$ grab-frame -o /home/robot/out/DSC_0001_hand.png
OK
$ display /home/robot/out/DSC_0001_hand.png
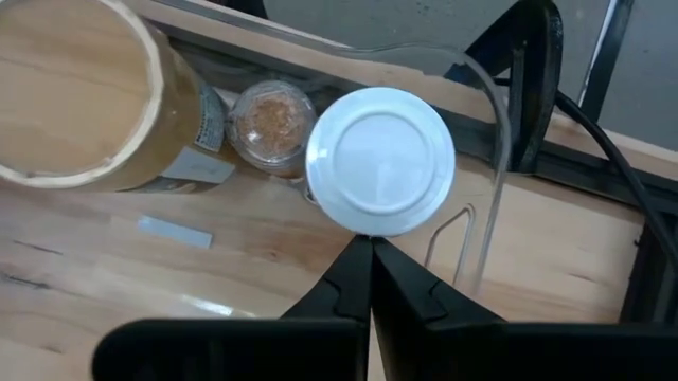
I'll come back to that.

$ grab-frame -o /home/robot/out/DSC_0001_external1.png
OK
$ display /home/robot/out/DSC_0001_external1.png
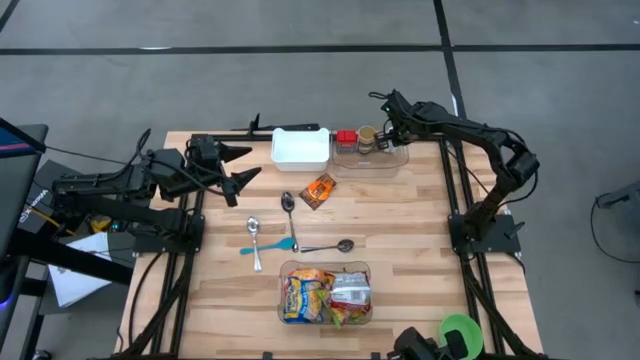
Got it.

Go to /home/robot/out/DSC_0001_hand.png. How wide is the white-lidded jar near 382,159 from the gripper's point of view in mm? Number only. 44
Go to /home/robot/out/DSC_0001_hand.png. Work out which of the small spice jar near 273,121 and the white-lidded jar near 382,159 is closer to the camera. white-lidded jar
